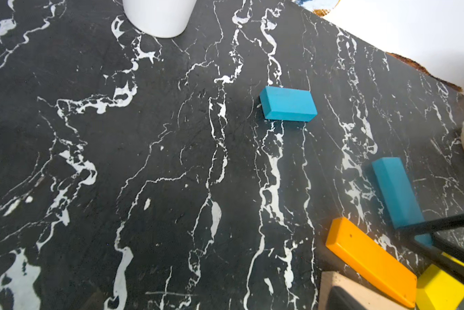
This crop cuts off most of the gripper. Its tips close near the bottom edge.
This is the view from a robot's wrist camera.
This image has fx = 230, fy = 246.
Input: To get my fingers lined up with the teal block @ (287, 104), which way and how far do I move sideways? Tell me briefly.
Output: About 7.4 centimetres to the right.
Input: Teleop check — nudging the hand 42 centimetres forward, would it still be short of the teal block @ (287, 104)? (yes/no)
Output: No
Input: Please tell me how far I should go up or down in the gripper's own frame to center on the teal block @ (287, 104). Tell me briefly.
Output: Shift 3.5 centimetres up.
